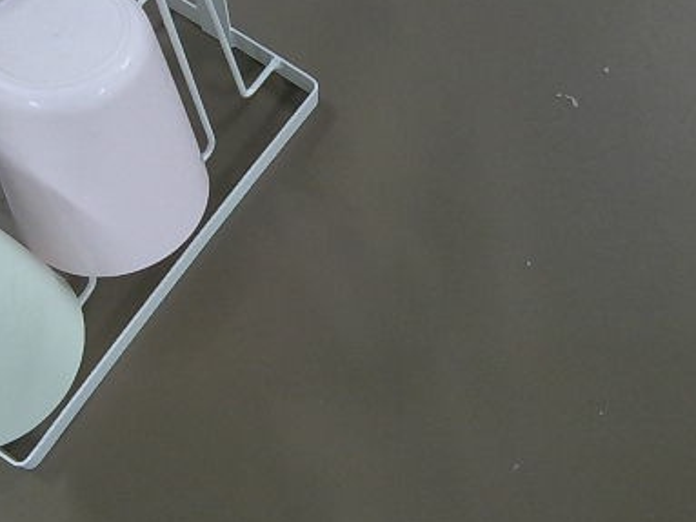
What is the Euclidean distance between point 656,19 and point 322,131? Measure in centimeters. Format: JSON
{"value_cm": 18.6}
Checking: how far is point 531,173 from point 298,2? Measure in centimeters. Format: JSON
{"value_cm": 15.0}
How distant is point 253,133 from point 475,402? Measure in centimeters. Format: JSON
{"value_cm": 16.7}
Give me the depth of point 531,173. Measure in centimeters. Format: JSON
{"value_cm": 41.8}
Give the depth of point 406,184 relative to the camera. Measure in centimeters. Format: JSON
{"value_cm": 41.3}
